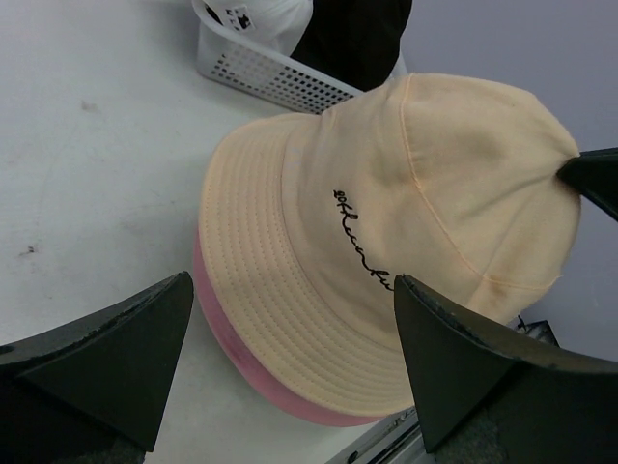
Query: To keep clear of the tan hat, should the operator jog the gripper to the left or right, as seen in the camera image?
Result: Left.
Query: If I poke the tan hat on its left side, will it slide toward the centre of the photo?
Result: No.
